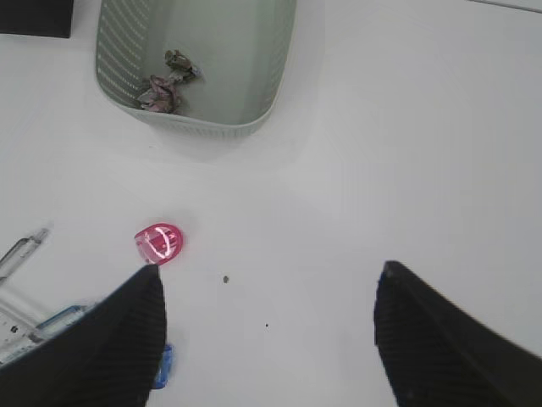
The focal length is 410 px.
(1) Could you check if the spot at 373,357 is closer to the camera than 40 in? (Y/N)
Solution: Y
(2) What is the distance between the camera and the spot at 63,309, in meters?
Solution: Roughly 0.390 m.
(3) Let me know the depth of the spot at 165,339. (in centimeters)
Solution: The camera is 11.6 cm from the spot at 165,339.
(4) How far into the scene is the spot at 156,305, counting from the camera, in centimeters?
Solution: 10.7 cm from the camera.
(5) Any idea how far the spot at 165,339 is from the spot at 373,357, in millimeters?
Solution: Around 334 mm.
